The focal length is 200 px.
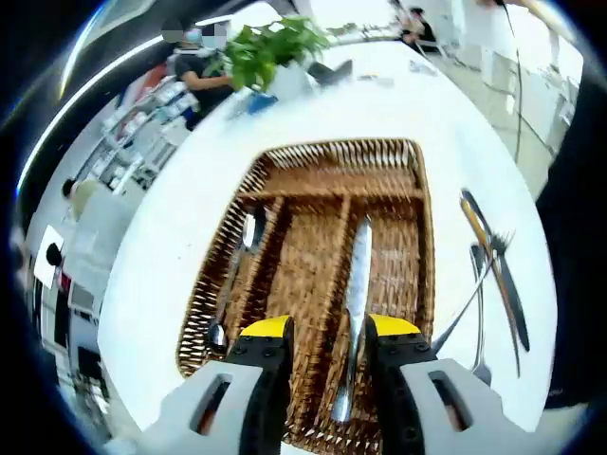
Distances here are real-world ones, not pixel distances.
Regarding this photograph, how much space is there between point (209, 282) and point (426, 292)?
0.247 m

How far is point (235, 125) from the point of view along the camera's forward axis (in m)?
0.572

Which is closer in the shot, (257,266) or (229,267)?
(257,266)

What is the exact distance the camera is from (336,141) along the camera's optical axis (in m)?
0.258

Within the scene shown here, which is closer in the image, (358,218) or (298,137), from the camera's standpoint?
(358,218)

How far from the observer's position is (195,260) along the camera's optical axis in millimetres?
290

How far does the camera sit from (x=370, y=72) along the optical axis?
1.777 feet

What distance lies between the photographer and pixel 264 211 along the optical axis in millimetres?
264

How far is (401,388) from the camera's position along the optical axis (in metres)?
0.049

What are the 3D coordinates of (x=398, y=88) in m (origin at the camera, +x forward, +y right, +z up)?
(0.421, 0.211, 0.405)

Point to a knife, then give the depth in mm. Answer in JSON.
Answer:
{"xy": [353, 313], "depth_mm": 185}

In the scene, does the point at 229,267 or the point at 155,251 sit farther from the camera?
the point at 155,251

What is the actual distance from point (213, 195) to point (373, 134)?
33.9 centimetres

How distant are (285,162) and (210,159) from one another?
33.3 cm

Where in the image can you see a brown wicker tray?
(323,284)

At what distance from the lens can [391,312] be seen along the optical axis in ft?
0.572

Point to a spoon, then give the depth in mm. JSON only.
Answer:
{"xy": [230, 273], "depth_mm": 247}

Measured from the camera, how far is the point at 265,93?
0.551 metres

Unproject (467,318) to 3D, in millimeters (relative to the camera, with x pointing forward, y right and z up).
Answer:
(149, 144, -84)

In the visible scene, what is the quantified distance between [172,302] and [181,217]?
0.677 ft
